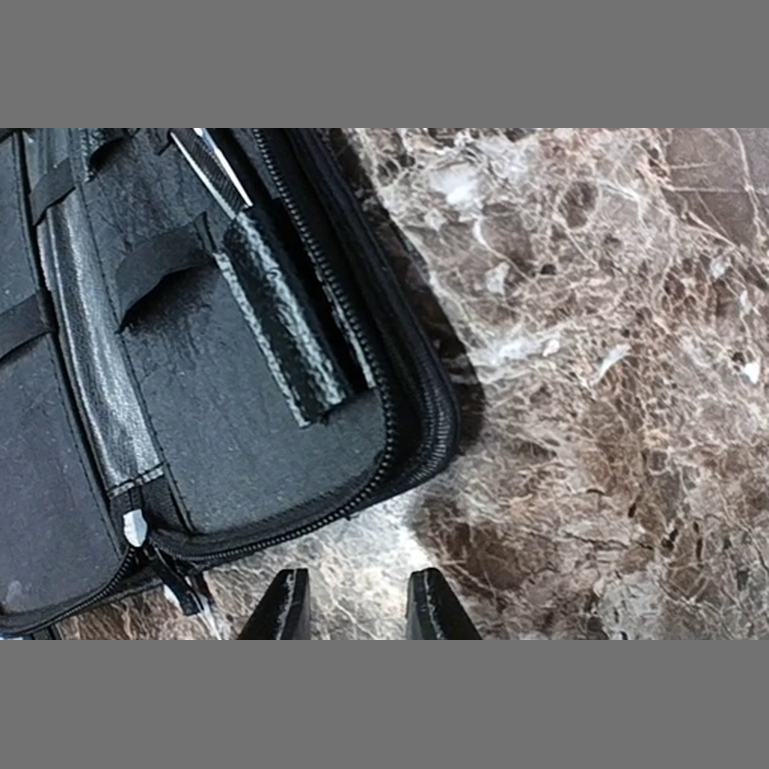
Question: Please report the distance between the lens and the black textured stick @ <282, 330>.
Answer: Approx. 4.7 inches

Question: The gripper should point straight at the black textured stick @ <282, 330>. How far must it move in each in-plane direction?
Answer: 0.7 inches left, then 1.4 inches up

